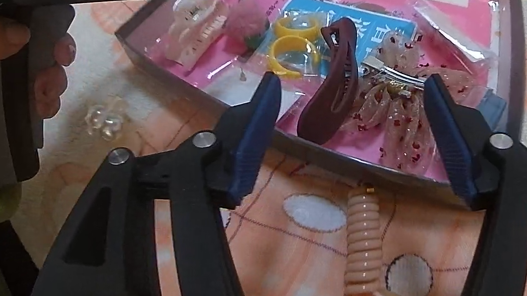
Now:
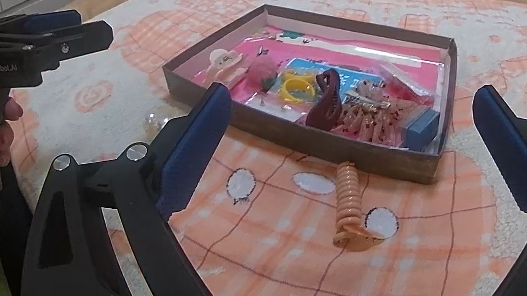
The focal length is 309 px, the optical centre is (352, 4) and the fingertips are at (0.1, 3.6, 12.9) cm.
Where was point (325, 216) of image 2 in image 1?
[329, 269]
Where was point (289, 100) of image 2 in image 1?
[281, 73]
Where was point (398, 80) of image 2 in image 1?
[438, 32]
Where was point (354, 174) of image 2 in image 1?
[373, 208]
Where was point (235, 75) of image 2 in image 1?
[207, 35]
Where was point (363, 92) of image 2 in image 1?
[390, 57]
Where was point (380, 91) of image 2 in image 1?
[414, 50]
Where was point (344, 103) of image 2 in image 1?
[362, 77]
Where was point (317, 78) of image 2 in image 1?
[322, 33]
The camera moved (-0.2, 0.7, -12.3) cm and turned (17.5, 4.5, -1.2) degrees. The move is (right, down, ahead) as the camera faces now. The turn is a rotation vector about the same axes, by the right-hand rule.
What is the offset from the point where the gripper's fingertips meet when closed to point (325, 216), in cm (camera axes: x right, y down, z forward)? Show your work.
Match in image 1: (329, 269)
Lens distortion: too large to triangulate
Depth by eye ≈ 19.0 cm
Right of the camera ≈ -2.0 cm
Down from the camera ≈ 15.9 cm
From the fingertips = (right, down, depth) − fingertips = (-2.0, 15.9, 19.0) − (0.1, 3.6, 12.9) = (-2.1, 12.3, 6.1) cm
Between the fingers? no
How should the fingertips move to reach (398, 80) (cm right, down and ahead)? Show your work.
Match in image 1: (438, 32)
Lens distortion: small
With the camera's turn undone = (438, 32) rotated by (-17.5, -4.5, 1.2) degrees = (416, 133)
Disparity in y = 133 − 80 = 53 px
Pixels from centre = 133 − 4 = 129 px
Depth = (focal length × move down − pixels from centre × move ahead) / disparity = (309 × 0.7 − 129 × (-12.3)) / 53 = (216.3 − (-1586.7)) / 53 = 1803 / 53 = 34.0 cm
Right of the camera ≈ 5.3 cm
Down from the camera ≈ 8.6 cm
From the fingertips = (right, down, depth) − fingertips = (5.3, 8.6, 34.0) − (0.1, 3.6, 12.9) = (5.2, 5.0, 21.1) cm
Between the fingers? no
